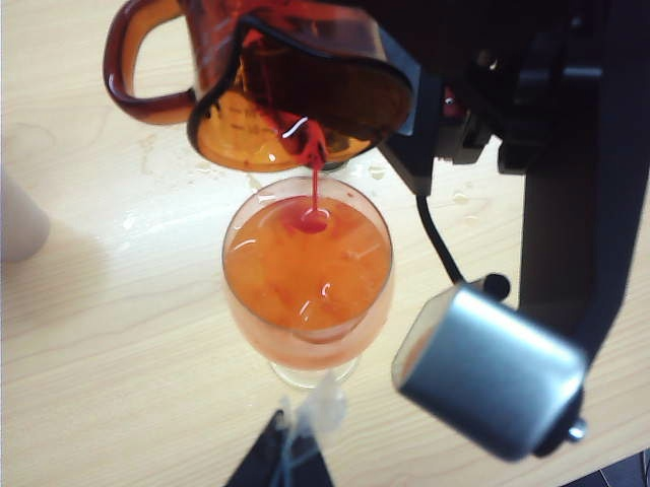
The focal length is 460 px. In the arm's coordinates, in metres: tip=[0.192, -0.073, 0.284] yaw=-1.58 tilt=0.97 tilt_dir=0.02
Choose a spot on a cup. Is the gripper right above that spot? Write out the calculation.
Cup: at (310, 294)
Going straight down, the gripper lands at: (329, 462)
Gap right in the picture ~ -0.004 m
Gap up in the picture ~ 0.056 m
Picture right, in the arm's axes = (cos(yaw), sin(yaw)) = (cos(-1.58), sin(-1.58)) = (-0.009, -1.000)
Picture up, in the arm's axes = (-sin(yaw), cos(yaw)) = (1.000, -0.009)
Move = gap right * picture right + gap up * picture up = -0.004 * (-0.009, -1.000) + 0.056 * (1.000, -0.009) = (0.056, 0.003) m
Goal = tip + move = (0.192, -0.073) + (0.056, 0.003) = (0.248, -0.070) m
Length of the move = sqrt(0.056**2 + 0.003**2) = 0.056 m
Lined up (within 0.02 m)? 0.056 >= 0.02, so no
